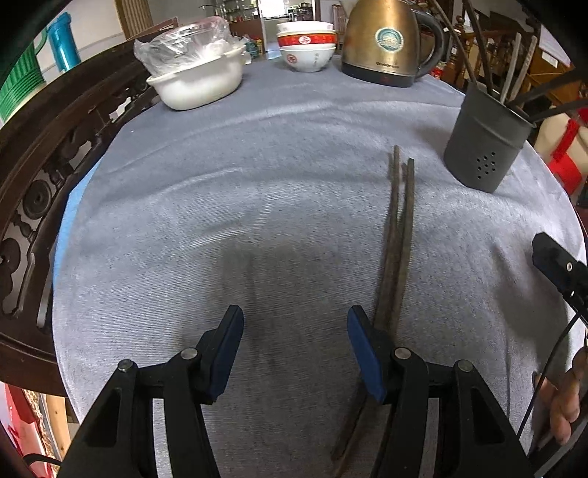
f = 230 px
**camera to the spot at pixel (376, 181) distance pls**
Approximately 17.7cm.

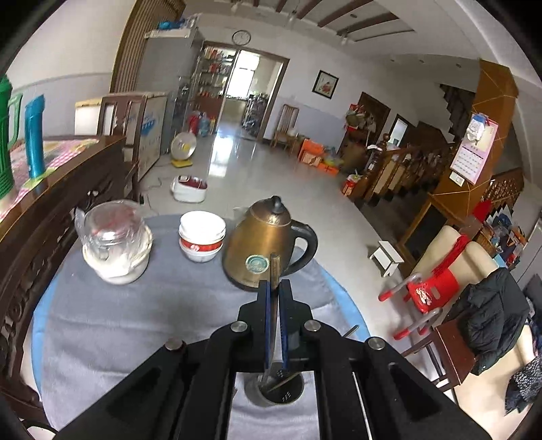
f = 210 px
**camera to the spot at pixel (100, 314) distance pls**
Approximately 31.6cm.

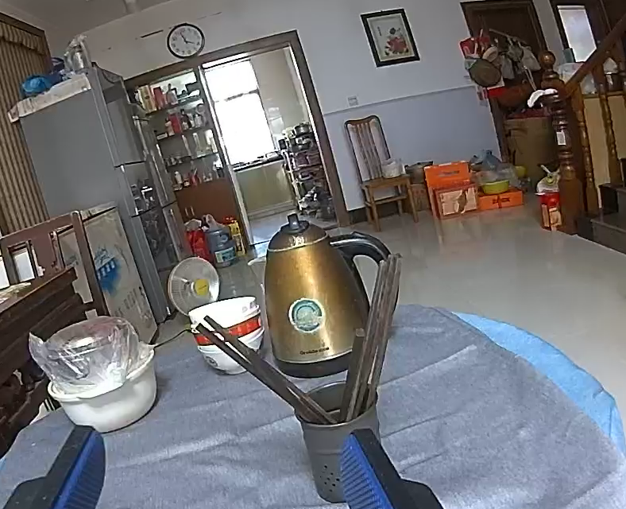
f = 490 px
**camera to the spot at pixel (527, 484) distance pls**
Approximately 40.3cm.

